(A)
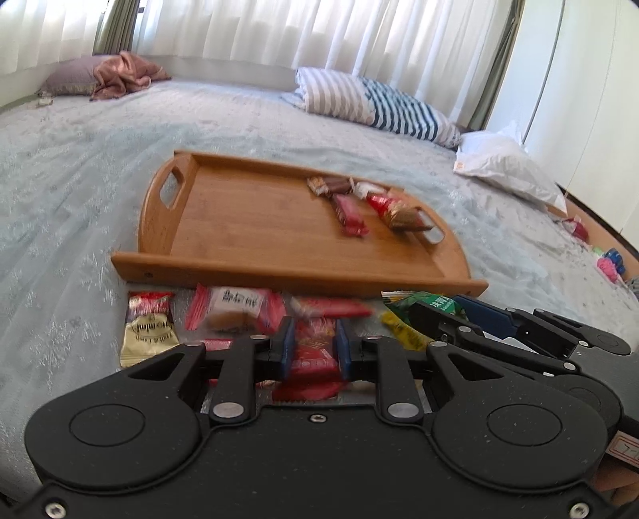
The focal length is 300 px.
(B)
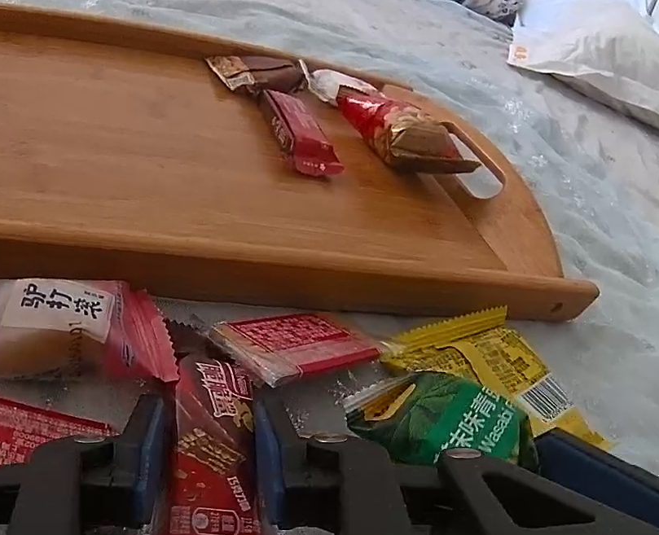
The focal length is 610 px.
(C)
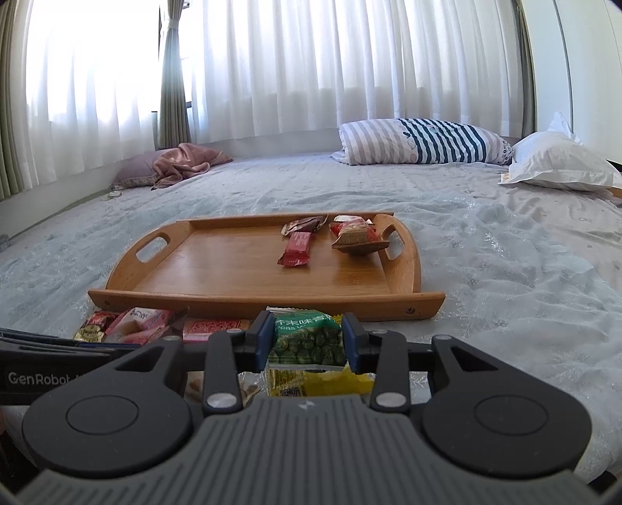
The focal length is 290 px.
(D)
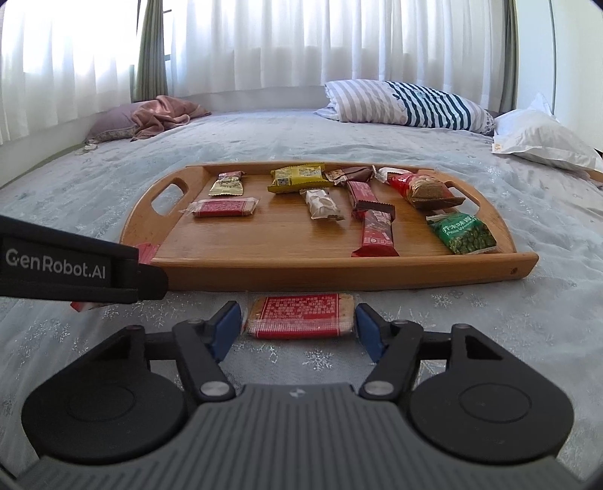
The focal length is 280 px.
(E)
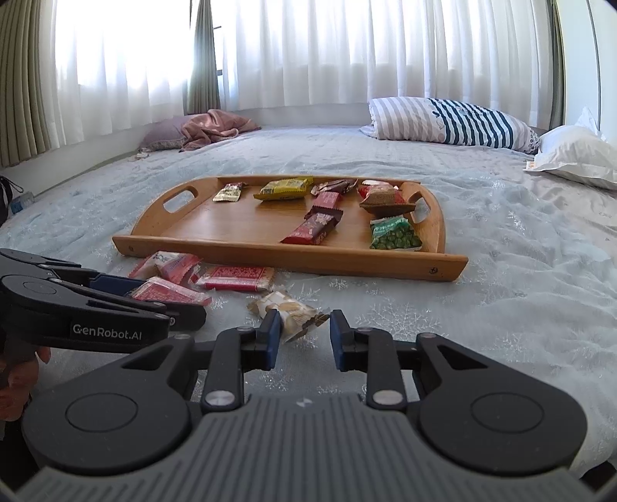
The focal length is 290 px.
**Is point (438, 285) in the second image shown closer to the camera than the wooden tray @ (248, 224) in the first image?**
Yes

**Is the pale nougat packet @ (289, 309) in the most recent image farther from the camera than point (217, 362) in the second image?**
No

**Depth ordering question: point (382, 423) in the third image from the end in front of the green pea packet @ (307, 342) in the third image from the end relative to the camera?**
Yes

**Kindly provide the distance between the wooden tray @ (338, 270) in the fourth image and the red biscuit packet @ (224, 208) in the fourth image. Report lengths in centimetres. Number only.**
15.3

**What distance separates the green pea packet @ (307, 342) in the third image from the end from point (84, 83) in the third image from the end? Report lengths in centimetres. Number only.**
151.4

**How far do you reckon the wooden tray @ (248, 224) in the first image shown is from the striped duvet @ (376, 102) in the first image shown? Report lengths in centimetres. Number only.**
118.4

